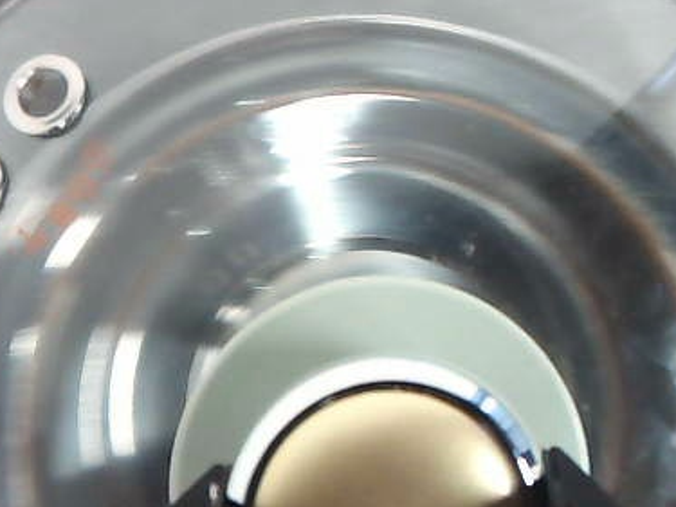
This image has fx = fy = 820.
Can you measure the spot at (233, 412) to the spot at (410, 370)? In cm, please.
3.4 centimetres.
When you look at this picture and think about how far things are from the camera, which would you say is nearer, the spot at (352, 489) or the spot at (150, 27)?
The spot at (352, 489).
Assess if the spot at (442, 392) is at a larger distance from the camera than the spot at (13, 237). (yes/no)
No.
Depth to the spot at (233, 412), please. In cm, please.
13.4 centimetres.
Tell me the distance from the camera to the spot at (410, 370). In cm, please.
11.5 centimetres.
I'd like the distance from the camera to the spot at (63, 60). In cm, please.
17.8 centimetres.
